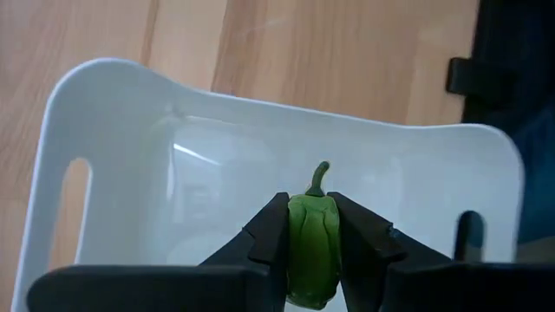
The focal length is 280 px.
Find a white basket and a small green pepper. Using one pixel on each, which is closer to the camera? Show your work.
White basket: pixel (193, 152), depth ≈ 18.3 cm
Small green pepper: pixel (315, 251), depth ≈ 8.3 cm
Depths: 8.3 < 18.3
Closer to the camera: small green pepper
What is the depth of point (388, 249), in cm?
6.3
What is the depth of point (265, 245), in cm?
6.5
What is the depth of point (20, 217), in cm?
16.8
